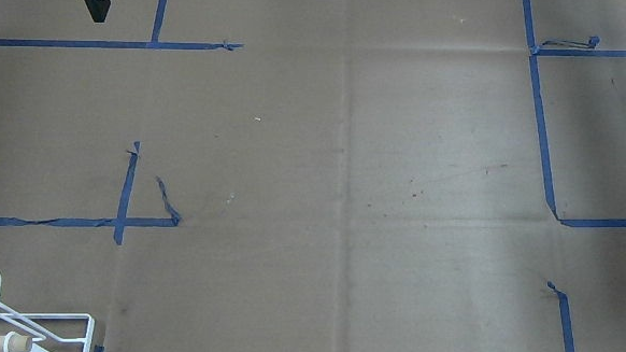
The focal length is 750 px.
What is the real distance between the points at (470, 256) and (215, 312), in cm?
28.3
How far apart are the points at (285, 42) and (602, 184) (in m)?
0.437
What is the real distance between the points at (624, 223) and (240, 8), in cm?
55.8
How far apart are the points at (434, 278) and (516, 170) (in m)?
0.168
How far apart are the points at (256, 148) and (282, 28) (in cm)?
17.6
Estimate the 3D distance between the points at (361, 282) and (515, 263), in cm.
17.3
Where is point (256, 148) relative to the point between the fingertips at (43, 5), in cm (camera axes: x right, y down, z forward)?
10.0, 12.5, 32.2
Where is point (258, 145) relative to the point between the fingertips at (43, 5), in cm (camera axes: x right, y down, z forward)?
10.3, 12.3, 32.3
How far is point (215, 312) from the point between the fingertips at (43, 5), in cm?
37.6
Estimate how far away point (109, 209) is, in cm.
84.8
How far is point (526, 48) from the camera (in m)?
0.988
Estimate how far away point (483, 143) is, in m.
0.912
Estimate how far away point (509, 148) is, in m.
0.911
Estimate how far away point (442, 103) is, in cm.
93.8
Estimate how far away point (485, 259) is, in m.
0.841
